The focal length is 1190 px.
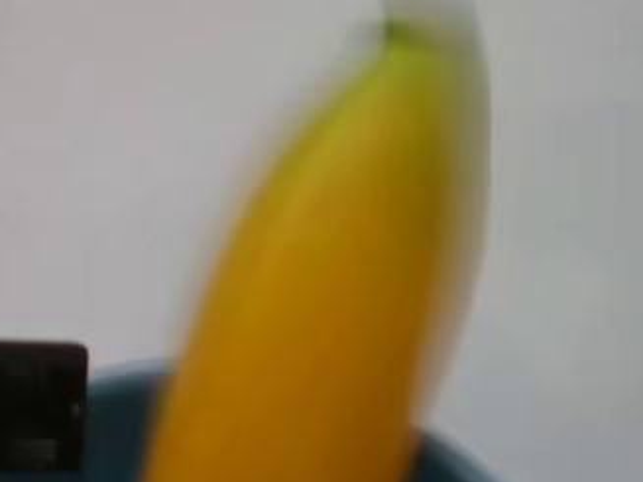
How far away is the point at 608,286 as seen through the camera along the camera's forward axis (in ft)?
1.19

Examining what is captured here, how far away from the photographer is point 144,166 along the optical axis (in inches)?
16.62

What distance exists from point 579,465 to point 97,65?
9.42 inches

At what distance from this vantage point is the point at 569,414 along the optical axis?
342 mm

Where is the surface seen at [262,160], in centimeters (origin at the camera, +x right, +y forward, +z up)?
(-2.0, 41.0, 2.8)

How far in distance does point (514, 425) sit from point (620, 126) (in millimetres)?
118

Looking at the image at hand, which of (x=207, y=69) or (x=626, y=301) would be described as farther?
(x=207, y=69)

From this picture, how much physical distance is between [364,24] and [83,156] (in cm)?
11.6

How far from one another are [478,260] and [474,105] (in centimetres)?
6.9

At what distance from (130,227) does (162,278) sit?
0.03 m

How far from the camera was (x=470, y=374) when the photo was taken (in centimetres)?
35.6

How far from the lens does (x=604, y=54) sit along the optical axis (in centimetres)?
42.5

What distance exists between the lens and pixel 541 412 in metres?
0.34

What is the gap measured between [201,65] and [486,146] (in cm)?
11.6

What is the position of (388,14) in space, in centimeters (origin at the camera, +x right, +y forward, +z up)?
(2.6, 45.3, 8.7)

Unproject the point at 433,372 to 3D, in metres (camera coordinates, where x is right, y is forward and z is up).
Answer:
(0.034, 0.359, -0.040)

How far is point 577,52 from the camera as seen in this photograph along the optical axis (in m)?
0.43

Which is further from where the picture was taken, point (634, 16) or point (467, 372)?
point (634, 16)

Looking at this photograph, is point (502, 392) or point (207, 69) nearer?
point (502, 392)

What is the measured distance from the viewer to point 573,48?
430 mm

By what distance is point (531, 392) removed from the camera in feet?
1.14
